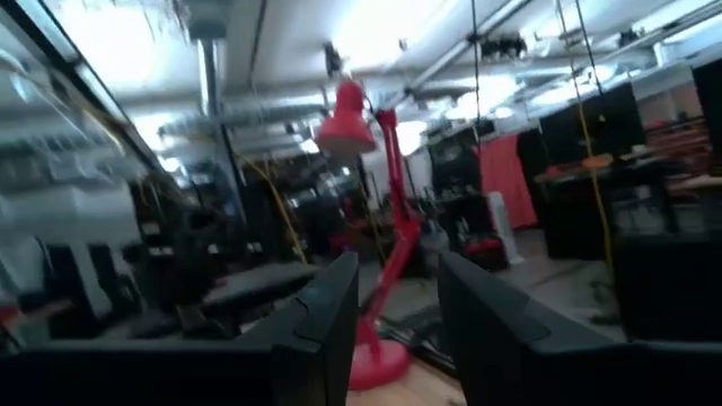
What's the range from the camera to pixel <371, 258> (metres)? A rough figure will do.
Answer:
Approximately 5.34 metres.
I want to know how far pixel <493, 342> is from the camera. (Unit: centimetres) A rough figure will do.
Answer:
Approximately 7 centimetres.
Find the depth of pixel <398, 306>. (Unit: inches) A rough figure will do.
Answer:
Approximately 148 inches.
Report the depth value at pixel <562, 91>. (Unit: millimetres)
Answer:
Approximately 4432 millimetres.
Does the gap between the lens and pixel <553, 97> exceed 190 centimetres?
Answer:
Yes.
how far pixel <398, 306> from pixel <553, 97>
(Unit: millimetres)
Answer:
Approximately 3169 millimetres.
